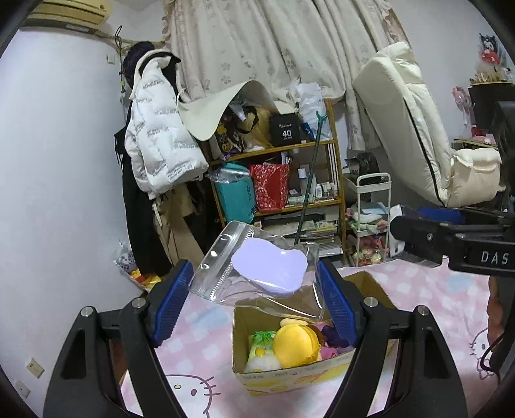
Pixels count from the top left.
closest to cam between the cardboard box and the cream mattress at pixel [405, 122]?
cardboard box
Is the yellow round puff nearer the camera than the lilac heart-shaped sponge, or is it the reverse?
lilac heart-shaped sponge
Sanity check: how long is the lilac heart-shaped sponge really, in centimetres? Number only.
4.3
